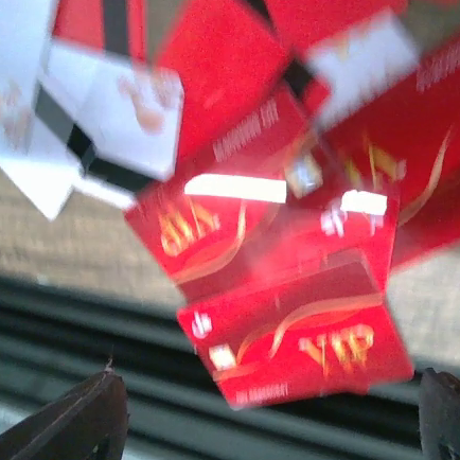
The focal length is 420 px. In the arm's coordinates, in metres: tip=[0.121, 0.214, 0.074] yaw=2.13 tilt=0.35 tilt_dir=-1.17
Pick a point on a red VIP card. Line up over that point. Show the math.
Red VIP card: at (312, 334)
Spot straight below the gripper: (331, 281)
Error right in the picture ≈ -0.006 m
Error up in the picture ≈ -0.025 m
Picture right, in the arm's axes = (cos(yaw), sin(yaw)) = (cos(2.13), sin(2.13)) = (-0.531, 0.848)
Picture up, in the arm's axes = (-sin(yaw), cos(yaw)) = (-0.848, -0.531)
Move = error right × picture right + error up × picture up = -0.006 × (-0.531, 0.848) + (-0.025) × (-0.848, -0.531) = (0.024, 0.008) m
Target = tip + move = (0.121, 0.214) + (0.024, 0.008) = (0.145, 0.222) m
Length of the move = √(0.024² + 0.008²) = 0.025 m
Lined up already (within 0.02 m)? 0.025 ≥ 0.02, so no
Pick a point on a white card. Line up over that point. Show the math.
White card: at (360, 62)
Spot straight below the gripper: (331, 281)
Error right in the picture ≈ 0.005 m
Error up in the picture ≈ 0.072 m
Picture right, in the arm's axes = (cos(yaw), sin(yaw)) = (cos(2.13), sin(2.13)) = (-0.531, 0.848)
Picture up, in the arm's axes = (-sin(yaw), cos(yaw)) = (-0.848, -0.531)
Move = error right × picture right + error up × picture up = 0.005 × (-0.531, 0.848) + 0.072 × (-0.848, -0.531) = (-0.064, -0.034) m
Target = tip + move = (0.121, 0.214) + (-0.064, -0.034) = (0.057, 0.180) m
Length of the move = √((-0.064)² + (-0.034)²) = 0.072 m
Lined up already (within 0.02 m)? 0.072 ≥ 0.02, so no
